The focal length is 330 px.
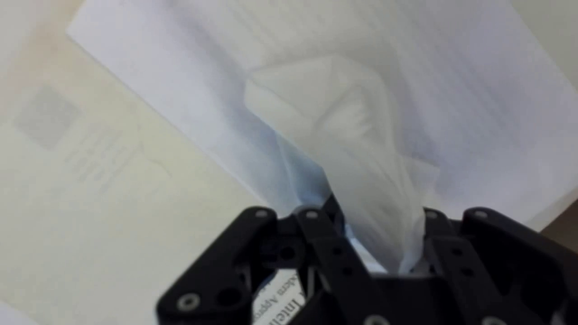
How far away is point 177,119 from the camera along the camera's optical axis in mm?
159

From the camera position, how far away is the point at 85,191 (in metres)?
0.166

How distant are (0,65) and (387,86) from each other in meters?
0.181

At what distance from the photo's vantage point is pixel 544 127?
172 mm

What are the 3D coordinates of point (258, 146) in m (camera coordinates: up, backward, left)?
(0.009, -0.166, 0.016)

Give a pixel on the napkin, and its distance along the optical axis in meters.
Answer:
[357,136], 0.139 meters

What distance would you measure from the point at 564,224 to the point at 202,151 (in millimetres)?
201

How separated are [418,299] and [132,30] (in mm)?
153

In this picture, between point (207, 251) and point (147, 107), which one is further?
point (147, 107)

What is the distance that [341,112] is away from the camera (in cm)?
14.3

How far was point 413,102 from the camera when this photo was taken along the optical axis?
16.4 cm

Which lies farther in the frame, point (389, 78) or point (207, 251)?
point (389, 78)

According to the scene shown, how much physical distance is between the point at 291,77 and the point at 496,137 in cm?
11.1

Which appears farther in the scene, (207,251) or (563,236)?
(563,236)

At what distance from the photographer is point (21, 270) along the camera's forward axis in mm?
175

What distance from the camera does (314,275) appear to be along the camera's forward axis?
0.325ft

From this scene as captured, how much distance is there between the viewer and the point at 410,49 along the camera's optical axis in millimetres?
158

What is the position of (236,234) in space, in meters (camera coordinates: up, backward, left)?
(-0.024, -0.111, 0.018)
